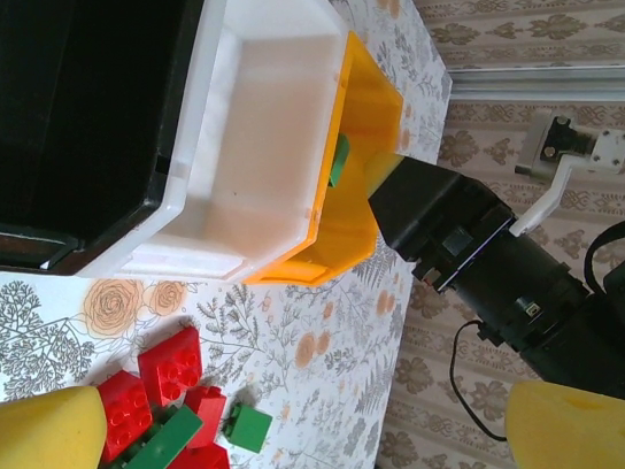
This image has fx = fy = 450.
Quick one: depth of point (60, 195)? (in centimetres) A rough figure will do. Around 20 centimetres.
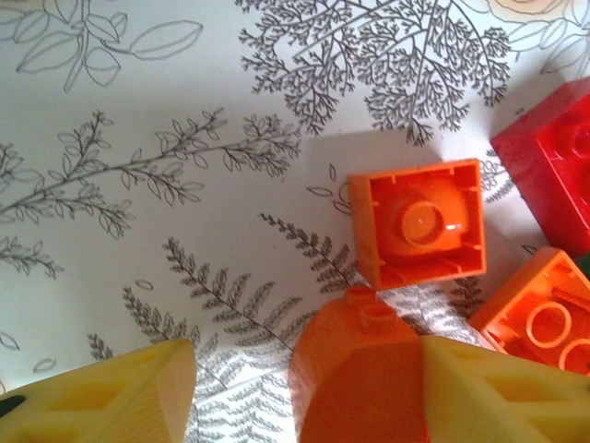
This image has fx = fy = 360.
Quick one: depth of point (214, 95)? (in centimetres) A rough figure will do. Around 10 centimetres.
